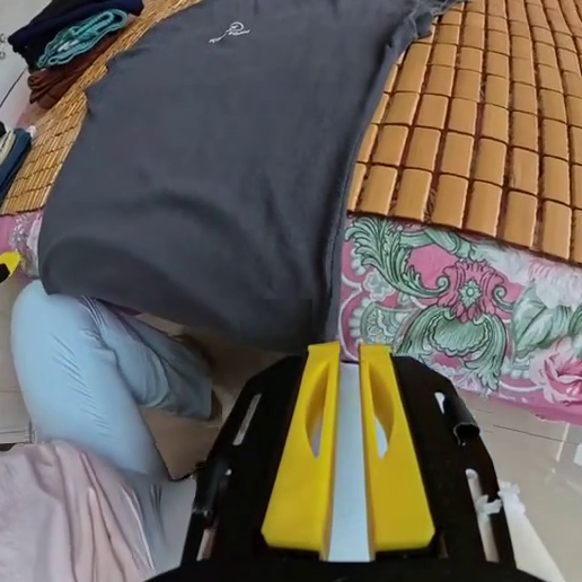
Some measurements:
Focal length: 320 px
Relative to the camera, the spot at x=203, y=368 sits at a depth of 0.73 meters.
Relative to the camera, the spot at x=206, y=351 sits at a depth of 0.78 meters.
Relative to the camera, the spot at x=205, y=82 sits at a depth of 0.32 meters.
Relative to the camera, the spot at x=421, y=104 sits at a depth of 0.21 meters.
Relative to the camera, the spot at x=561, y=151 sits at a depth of 0.16 meters.
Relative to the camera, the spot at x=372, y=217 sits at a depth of 0.20 meters.
